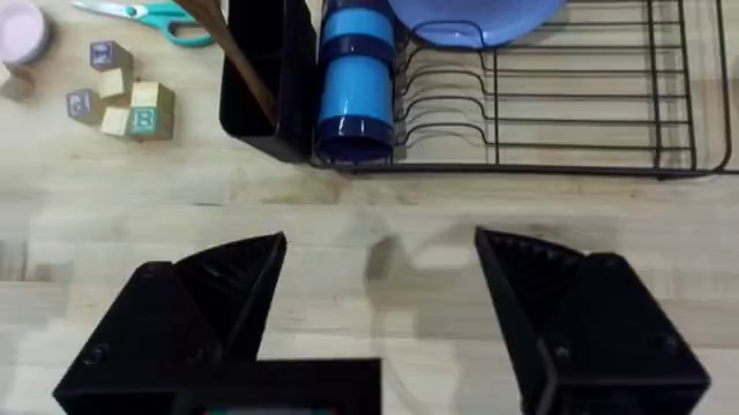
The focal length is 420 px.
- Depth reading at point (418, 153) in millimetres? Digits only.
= 458
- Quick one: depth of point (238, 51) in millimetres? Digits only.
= 353
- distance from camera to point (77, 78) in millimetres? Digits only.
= 518
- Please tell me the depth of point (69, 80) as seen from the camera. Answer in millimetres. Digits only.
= 519
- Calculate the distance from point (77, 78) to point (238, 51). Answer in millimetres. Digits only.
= 301
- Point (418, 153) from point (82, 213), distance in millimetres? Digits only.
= 392
